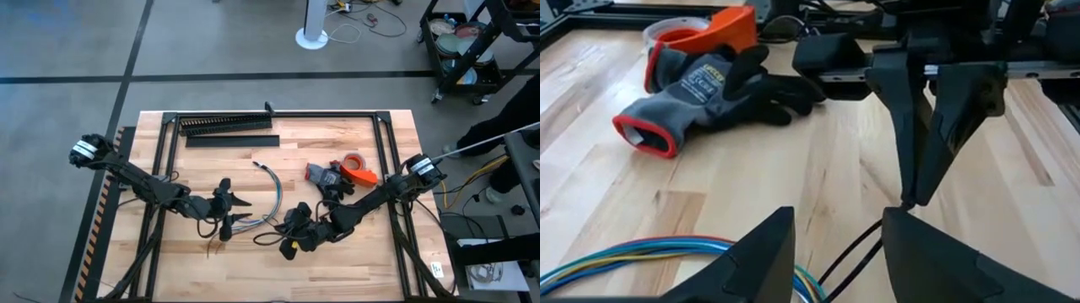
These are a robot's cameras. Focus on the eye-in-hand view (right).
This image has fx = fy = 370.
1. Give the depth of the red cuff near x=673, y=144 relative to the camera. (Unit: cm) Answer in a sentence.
The red cuff near x=673, y=144 has a depth from the camera of 36 centimeters.
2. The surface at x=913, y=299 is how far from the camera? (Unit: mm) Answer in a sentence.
The surface at x=913, y=299 sits 83 millimeters from the camera.
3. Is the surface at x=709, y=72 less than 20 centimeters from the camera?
No
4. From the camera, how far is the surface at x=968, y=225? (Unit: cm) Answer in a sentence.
The surface at x=968, y=225 is at a depth of 31 centimeters.
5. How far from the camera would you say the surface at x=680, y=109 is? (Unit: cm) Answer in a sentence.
From the viewpoint of this photo, the surface at x=680, y=109 is 37 centimeters away.
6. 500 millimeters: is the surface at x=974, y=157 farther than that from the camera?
No
